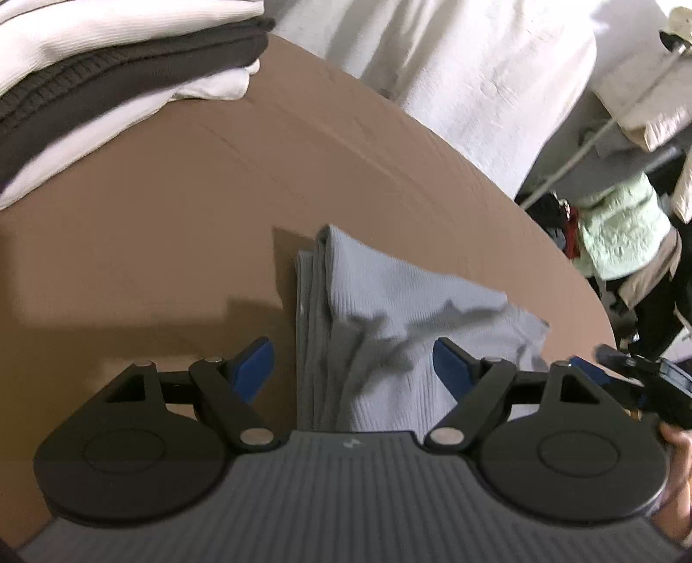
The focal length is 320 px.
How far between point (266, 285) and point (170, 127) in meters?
0.213

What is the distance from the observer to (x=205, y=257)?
0.242 metres

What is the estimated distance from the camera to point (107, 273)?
18.6 cm

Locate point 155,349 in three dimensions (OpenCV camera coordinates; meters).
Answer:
(-0.125, 0.044, 0.182)

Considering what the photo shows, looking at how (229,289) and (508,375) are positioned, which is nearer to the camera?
(508,375)

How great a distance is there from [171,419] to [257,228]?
24.2 cm

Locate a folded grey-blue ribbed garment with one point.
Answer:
(380, 329)

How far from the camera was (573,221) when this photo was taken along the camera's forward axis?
1.094 metres

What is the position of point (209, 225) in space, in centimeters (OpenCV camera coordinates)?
(-11.9, -4.9, 26.0)

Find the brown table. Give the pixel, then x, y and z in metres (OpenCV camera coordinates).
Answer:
(172,225), at (-0.144, -0.047, 0.239)

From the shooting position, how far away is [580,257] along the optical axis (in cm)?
112.2

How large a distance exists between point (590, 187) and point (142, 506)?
136.3cm

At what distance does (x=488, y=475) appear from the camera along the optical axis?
5.0 cm

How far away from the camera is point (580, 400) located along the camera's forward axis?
7.4 cm

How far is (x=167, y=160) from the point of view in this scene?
268 millimetres

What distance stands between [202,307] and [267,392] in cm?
7.7

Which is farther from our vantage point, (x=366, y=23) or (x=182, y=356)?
(x=366, y=23)

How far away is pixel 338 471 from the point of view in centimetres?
5.5

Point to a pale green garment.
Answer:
(624, 229)

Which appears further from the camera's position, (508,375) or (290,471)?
(508,375)
